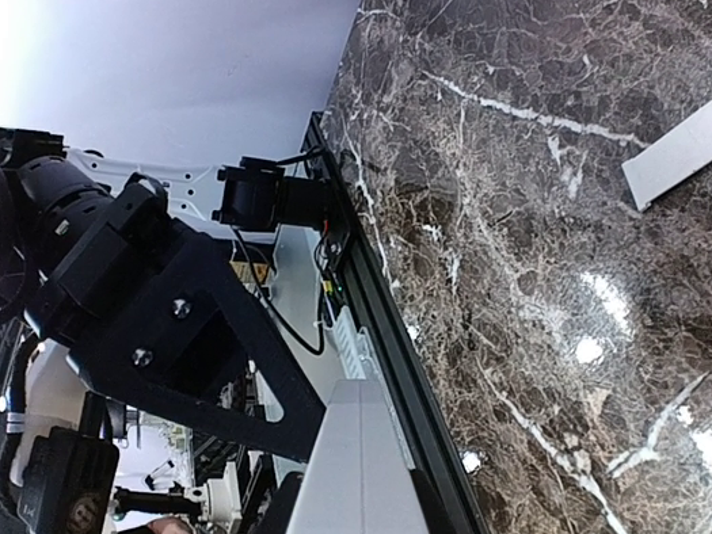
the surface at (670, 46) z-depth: 17.3 cm.
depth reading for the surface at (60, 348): 15.2 cm.
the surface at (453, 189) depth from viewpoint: 35.0 cm.
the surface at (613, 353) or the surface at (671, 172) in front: The surface at (671, 172).
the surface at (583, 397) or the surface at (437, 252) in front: The surface at (583, 397).
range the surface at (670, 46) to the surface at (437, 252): 23.3 cm.
